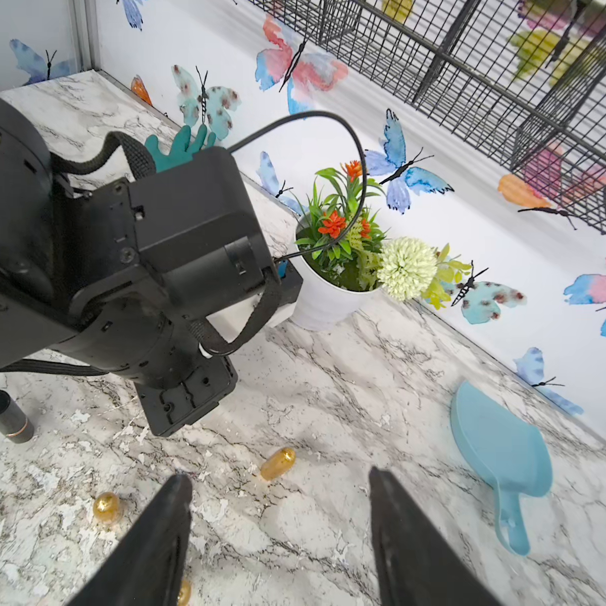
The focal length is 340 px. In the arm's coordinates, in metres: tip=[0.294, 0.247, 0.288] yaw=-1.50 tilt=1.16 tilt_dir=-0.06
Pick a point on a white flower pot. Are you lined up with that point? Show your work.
White flower pot: pixel (324, 304)
Where the gripper would land, going straight down: (179, 559)
Gap right in the picture ≈ 0.122 m
Gap up in the picture ≈ 0.231 m
Picture right, in the arm's axes = (cos(yaw), sin(yaw)) = (cos(-1.50), sin(-1.50)) = (0.071, -0.997)
Picture up, in the arm's axes = (-sin(yaw), cos(yaw)) = (0.997, 0.071)
Move = gap right × picture right + gap up × picture up = 0.122 × (0.071, -0.997) + 0.231 × (0.997, 0.071) = (0.239, -0.105) m
Goal = tip + move = (0.294, 0.247) + (0.239, -0.105) = (0.533, 0.142) m
Distance to move = √(0.239² + (-0.105)²) = 0.261 m
Lined up (within 0.02 m)? 0.261 ≥ 0.02, so no
